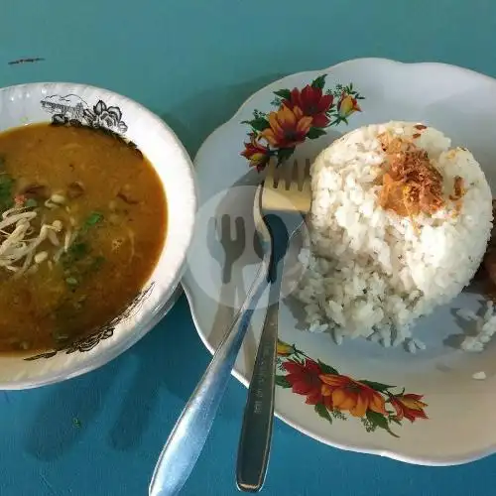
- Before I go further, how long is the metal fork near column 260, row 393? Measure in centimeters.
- 16.3 centimeters
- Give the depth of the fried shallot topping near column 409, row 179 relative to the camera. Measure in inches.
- 18.2 inches
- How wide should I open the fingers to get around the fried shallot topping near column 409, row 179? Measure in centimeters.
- 3.2 centimeters
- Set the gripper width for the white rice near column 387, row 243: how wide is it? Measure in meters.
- 0.096 meters
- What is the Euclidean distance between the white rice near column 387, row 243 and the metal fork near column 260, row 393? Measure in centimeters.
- 12.6 centimeters
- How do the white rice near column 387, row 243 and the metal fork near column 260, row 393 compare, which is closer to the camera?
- the metal fork
